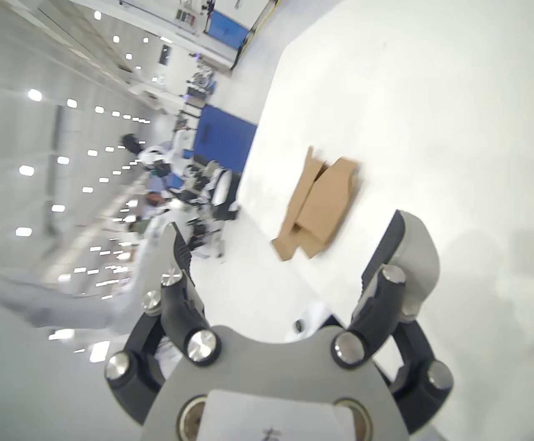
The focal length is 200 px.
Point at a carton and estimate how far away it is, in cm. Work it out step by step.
Pixel: (319, 205)
Opposite edges: (301, 250), (337, 159)
Apparent size = √((337 − 301)² + (250 − 159)²) = 98 px
Physical size ≈ 16.9 cm
Depth = focal length × physical size ÷ apparent size = 200 × 16.9 ÷ 98 = 34.5 cm
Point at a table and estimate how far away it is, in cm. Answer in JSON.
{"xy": [396, 83], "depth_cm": 28.5}
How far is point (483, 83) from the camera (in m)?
0.192
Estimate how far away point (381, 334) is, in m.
0.064
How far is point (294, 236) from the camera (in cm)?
39.3
